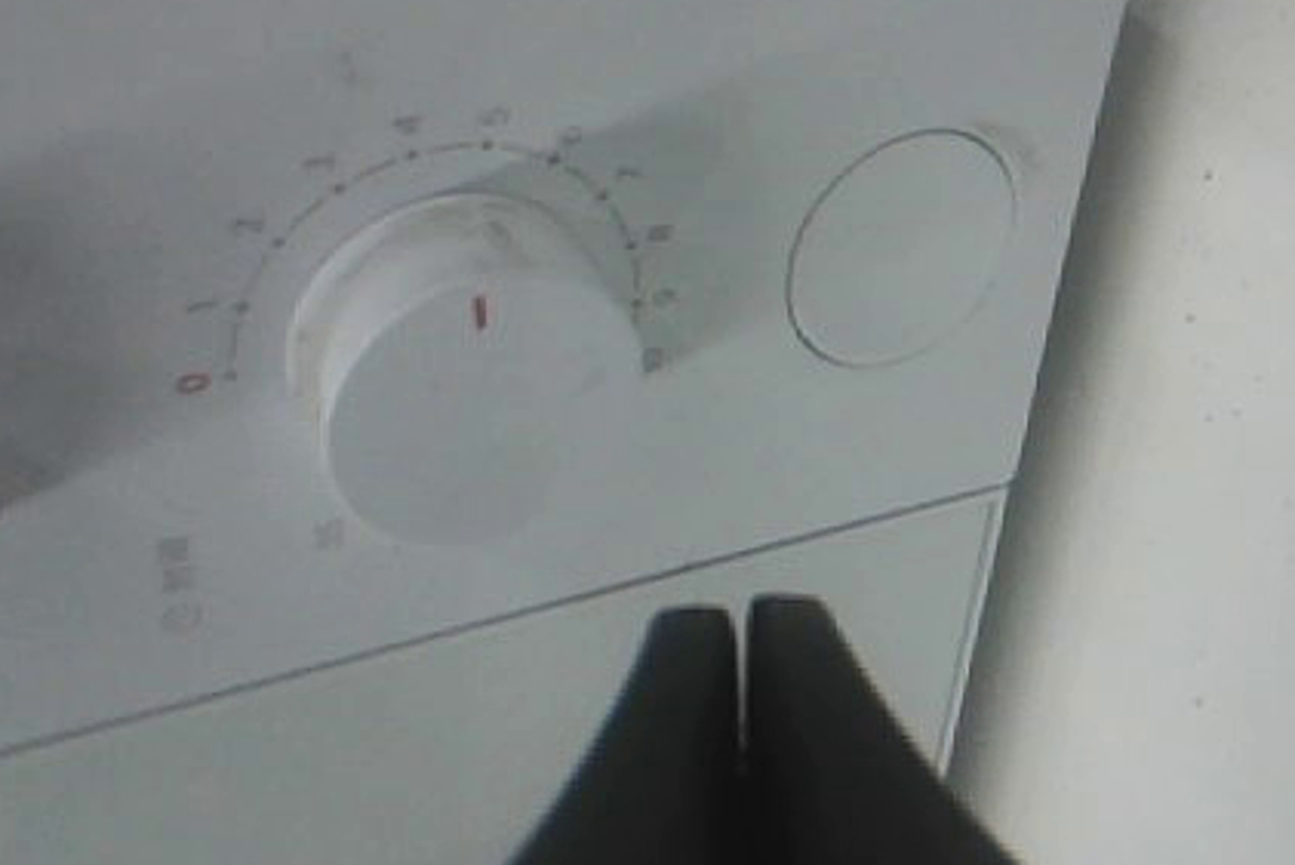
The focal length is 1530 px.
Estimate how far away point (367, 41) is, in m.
0.156
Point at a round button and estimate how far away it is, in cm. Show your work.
Position in the image: (896, 244)
Endpoints: (805, 343), (994, 154)
Size in the image = sqrt((994 - 805)^2 + (343 - 154)^2) = 267 px
Physical size ≈ 3.5 cm
Distance = focal length * physical size / size in the image = 1530 * 3.5 / 267 = 20.1 cm
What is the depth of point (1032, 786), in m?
0.251
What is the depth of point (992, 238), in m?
0.208
